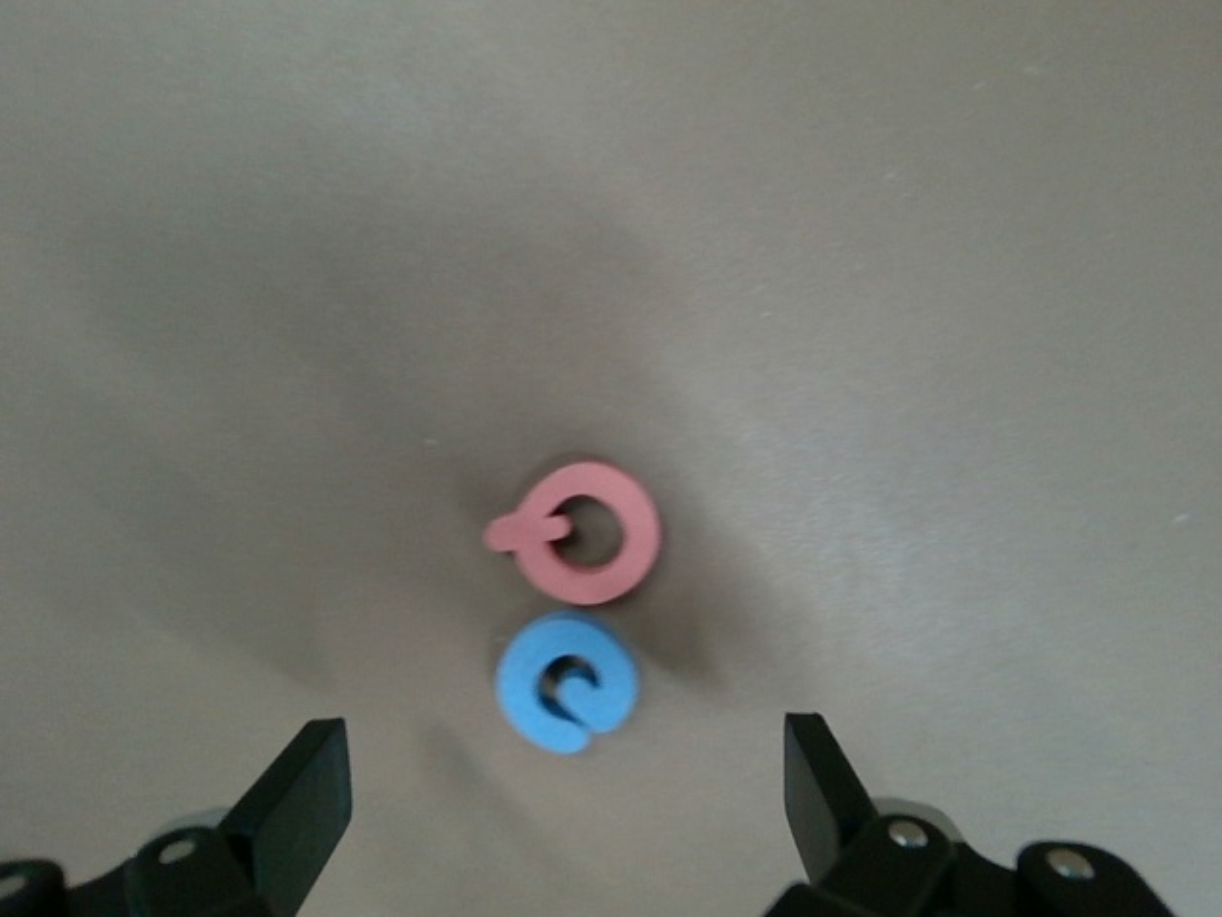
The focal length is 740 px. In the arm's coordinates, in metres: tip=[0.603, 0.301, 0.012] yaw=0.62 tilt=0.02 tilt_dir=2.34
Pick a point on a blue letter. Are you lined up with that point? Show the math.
Blue letter: pixel (566, 684)
Spot straight below the gripper: (569, 712)
Gap right in the image ≈ 0.000 m
Gap up in the image ≈ 0.006 m
Image right, in the arm's axes = (cos(yaw), sin(yaw)) = (cos(0.62), sin(0.62)) = (0.814, 0.581)
Image up, in the arm's axes = (-sin(yaw), cos(yaw)) = (-0.581, 0.814)
Move = gap right * image right + gap up * image up = 0.000 * (0.814, 0.581) + 0.006 * (-0.581, 0.814) = (-0.003, 0.005) m
New position = tip + move = (0.603, 0.301) + (-0.003, 0.005) = (0.600, 0.306) m
Distance to move = sqrt((-0.003)^2 + 0.005^2) = 0.006 m
Lined up (within 0.02 m)? 0.006 < 0.02, so yes
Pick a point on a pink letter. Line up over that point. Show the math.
Pink letter: pixel (589, 533)
Spot straight below the gripper: (569, 712)
Gap right in the image ≈ 0.005 m
Gap up in the image ≈ 0.040 m
Image right, in the arm's axes = (cos(yaw), sin(yaw)) = (cos(0.62), sin(0.62)) = (0.814, 0.581)
Image up, in the arm's axes = (-sin(yaw), cos(yaw)) = (-0.581, 0.814)
Move = gap right * image right + gap up * image up = 0.005 * (0.814, 0.581) + 0.040 * (-0.581, 0.814) = (-0.019, 0.035) m
New position = tip + move = (0.603, 0.301) + (-0.019, 0.035) = (0.584, 0.336) m
Distance to move = sqrt((-0.019)^2 + 0.035^2) = 0.040 m
Lined up before moving (within 0.02 m)? 0.040 >= 0.02, so no
